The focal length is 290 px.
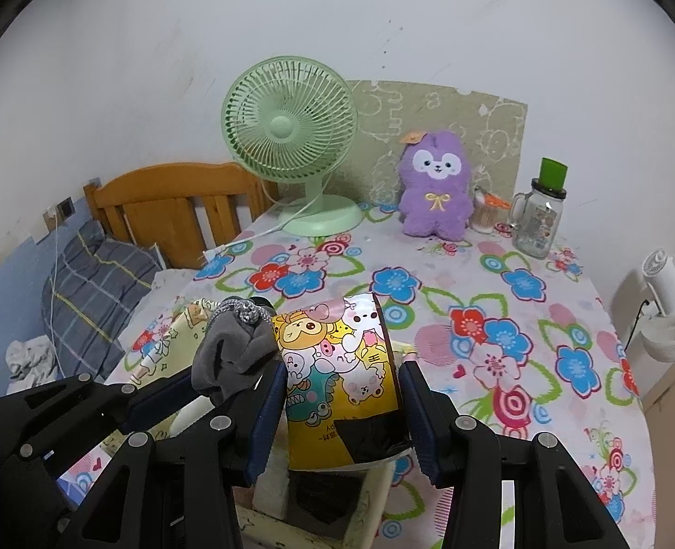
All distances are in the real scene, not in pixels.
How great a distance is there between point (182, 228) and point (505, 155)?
935mm

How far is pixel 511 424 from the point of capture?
0.717 ft

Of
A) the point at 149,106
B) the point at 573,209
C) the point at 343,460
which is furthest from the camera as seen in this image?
the point at 149,106

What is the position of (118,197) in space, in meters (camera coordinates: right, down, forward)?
(-0.831, -0.310, 0.829)

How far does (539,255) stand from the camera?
0.448 meters

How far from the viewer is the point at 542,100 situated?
39.7 centimetres

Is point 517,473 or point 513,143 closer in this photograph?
point 517,473

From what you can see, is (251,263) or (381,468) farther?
(251,263)

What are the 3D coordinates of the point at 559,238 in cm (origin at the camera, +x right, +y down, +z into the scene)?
(52.7, -9.8, 52.9)

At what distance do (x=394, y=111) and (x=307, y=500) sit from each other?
64.2 cm

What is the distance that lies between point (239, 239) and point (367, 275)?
27.6 cm

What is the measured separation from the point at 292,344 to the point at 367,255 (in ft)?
1.205

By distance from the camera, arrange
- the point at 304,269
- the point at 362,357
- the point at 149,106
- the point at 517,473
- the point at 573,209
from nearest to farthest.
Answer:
the point at 517,473
the point at 362,357
the point at 304,269
the point at 573,209
the point at 149,106

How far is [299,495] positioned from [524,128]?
0.696 m

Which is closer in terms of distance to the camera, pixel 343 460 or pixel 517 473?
pixel 517 473

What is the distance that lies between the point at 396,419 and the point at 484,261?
432mm

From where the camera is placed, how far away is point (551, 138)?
43.5cm

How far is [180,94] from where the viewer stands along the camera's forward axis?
1.945 ft

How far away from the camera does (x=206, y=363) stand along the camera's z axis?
0.113m

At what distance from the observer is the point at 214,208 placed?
755 millimetres

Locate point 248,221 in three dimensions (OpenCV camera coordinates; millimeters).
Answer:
(-253, -154, 780)

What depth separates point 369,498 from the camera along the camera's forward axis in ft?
0.370

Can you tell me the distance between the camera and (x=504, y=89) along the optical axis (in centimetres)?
41.9
